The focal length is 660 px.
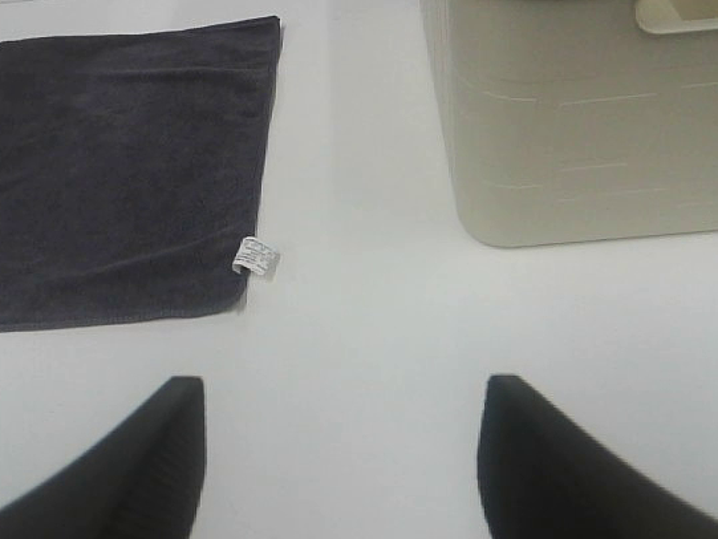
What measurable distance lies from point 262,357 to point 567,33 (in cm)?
26.1

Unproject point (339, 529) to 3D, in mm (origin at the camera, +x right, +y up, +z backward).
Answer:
(-11, -140, -364)

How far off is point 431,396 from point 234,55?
0.40m

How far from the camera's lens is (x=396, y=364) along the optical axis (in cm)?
42.3

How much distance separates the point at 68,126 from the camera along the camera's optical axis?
1.911 feet

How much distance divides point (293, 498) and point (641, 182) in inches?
10.96

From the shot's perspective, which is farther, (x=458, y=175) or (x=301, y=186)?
(x=301, y=186)

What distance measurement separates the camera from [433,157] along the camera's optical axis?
536 millimetres

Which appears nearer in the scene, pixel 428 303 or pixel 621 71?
pixel 621 71

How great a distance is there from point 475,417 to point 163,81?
0.42m

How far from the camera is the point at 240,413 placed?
1.339 feet

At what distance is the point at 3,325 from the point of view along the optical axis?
1.505 ft

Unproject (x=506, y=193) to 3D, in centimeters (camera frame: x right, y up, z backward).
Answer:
(9.2, 4.8, -41.7)

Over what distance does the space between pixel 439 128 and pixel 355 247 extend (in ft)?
0.47

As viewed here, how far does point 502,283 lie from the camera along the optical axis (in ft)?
1.50

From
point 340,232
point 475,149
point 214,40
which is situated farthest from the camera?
point 214,40

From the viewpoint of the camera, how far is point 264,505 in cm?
37.4

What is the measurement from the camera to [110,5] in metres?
0.70

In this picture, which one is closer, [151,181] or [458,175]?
[458,175]

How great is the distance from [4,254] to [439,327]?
1.079ft

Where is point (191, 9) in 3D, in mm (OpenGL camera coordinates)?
(-175, 272, -689)

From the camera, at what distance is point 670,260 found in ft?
1.51

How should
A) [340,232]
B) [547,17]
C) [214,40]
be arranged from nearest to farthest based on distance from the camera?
[547,17]
[340,232]
[214,40]
